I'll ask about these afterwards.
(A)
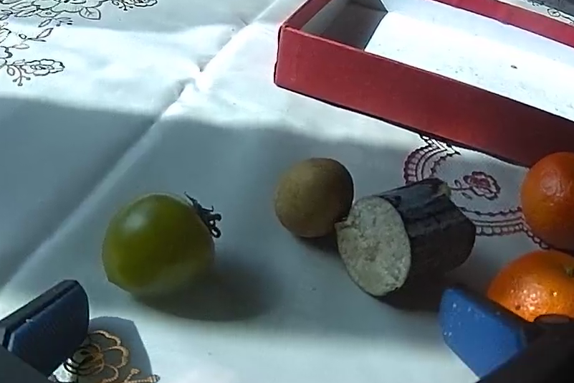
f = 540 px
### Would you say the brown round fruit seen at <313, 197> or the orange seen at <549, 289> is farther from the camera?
brown round fruit

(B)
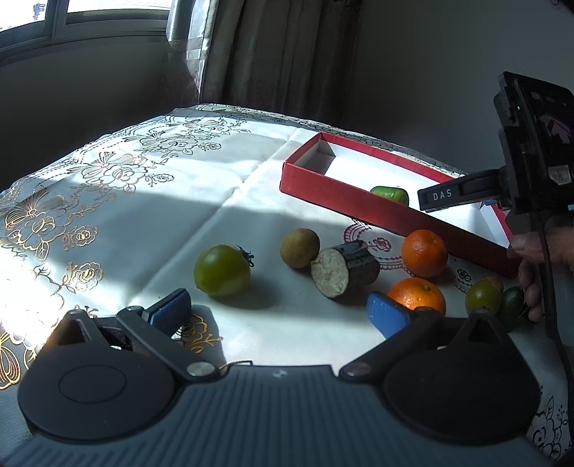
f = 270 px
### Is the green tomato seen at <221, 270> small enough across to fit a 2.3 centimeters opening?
no

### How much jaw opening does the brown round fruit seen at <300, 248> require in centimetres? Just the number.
2.7

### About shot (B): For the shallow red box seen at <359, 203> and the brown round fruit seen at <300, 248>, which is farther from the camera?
shallow red box

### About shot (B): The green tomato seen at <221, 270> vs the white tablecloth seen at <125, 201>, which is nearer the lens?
green tomato

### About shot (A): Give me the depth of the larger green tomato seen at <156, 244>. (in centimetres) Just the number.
15.3

